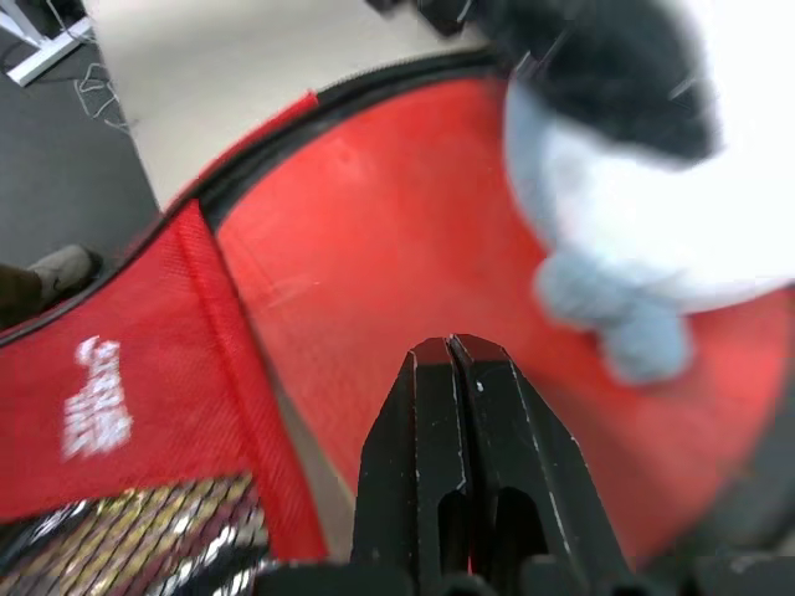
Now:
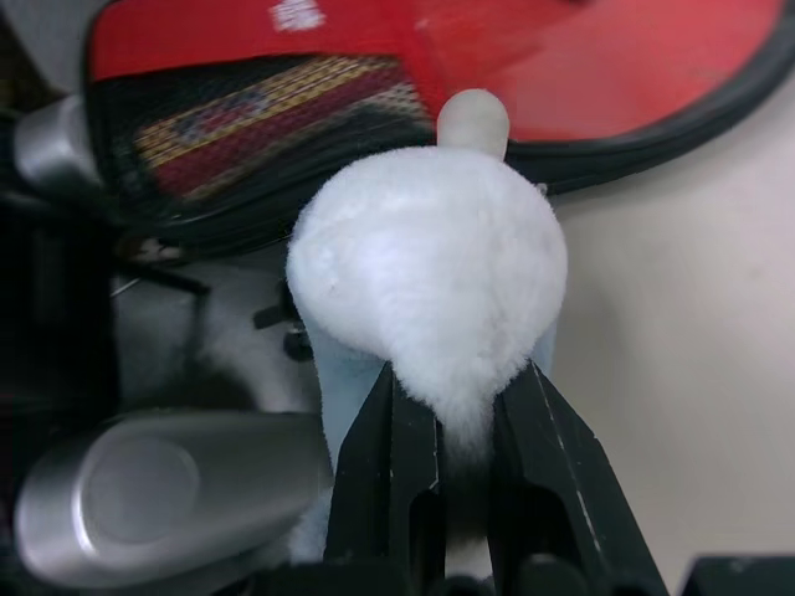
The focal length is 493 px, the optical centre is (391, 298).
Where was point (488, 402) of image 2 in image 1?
moved
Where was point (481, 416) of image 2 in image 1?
moved
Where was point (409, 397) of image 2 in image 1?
moved
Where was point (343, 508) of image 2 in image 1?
on the gripper
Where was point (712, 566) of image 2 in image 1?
on the gripper
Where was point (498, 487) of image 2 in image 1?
on the gripper
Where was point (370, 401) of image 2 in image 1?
on the gripper
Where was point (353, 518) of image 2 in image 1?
on the gripper
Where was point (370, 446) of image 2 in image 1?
on the gripper
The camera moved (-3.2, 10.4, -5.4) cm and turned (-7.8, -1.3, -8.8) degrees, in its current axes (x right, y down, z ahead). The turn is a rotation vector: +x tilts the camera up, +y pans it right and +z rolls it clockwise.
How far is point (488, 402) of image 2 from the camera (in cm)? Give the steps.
Match in image 1: it moved, so can't triangulate
Depth ≈ 7.1 cm
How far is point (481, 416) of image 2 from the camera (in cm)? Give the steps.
Match in image 1: it moved, so can't triangulate
Depth ≈ 7.0 cm
